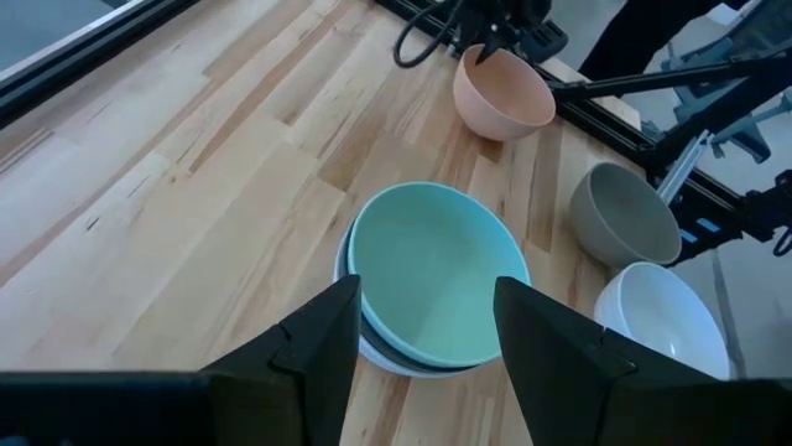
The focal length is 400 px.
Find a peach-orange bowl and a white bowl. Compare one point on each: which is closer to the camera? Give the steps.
Peach-orange bowl: at (510, 82), depth ≈ 60.2 cm
White bowl: at (650, 307), depth ≈ 48.8 cm
Depths: 48.8 < 60.2
Answer: white bowl
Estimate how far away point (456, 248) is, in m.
0.366
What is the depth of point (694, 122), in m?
0.654
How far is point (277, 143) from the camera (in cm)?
43.9
